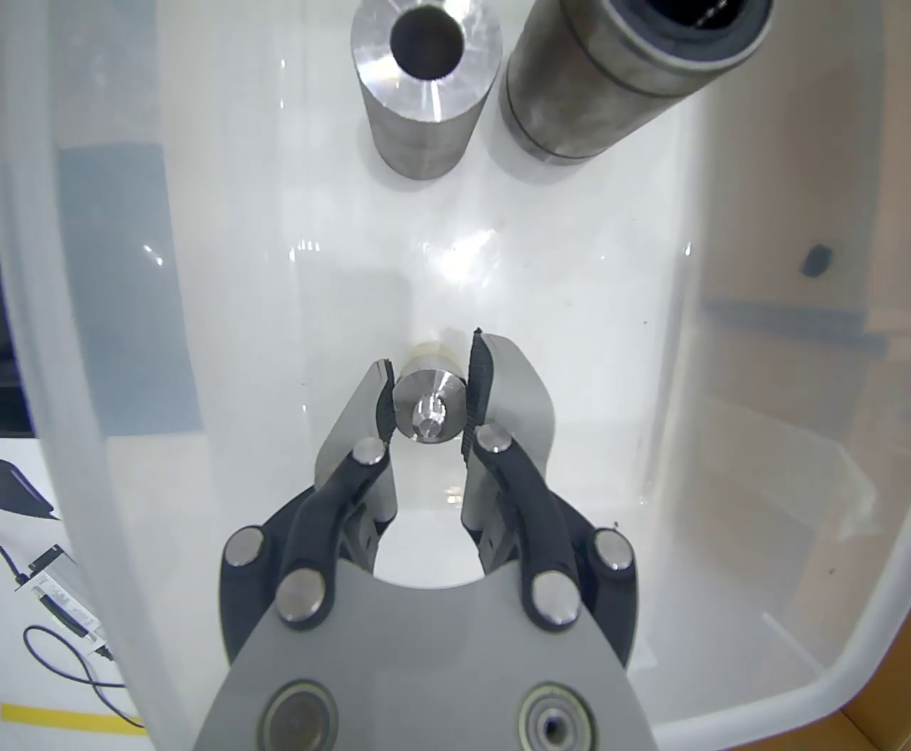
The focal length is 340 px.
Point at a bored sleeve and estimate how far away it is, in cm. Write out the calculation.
Location: (427, 84)
Opposite edges: (361, 90), (489, 90)
Apparent size = 489 − 361 = 128 px
Physical size ≈ 3.2 cm
Distance = focal length × physical size / apparent size = 340 × 3.2 / 128 = 8.5 cm
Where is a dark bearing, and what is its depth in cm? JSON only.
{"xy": [626, 72], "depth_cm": 7.3}
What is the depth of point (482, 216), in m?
0.139
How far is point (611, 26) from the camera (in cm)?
6.6
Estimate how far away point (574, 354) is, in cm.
15.5
